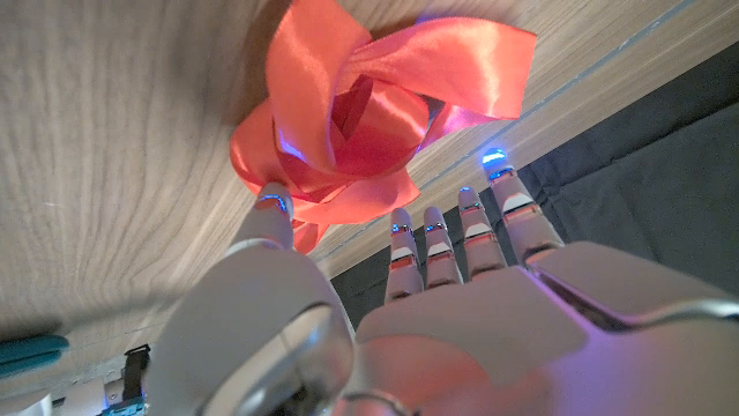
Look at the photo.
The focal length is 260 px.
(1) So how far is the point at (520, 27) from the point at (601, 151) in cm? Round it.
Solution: ~50 cm
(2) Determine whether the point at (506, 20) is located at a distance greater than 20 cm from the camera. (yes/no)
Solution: No.
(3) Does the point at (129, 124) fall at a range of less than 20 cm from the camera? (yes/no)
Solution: Yes.
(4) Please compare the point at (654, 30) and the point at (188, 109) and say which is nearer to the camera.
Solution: The point at (188, 109) is closer to the camera.
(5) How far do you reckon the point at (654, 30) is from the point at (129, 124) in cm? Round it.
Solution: Around 39 cm, point to point.
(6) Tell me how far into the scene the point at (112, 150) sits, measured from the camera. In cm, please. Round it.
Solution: Maybe 12 cm.
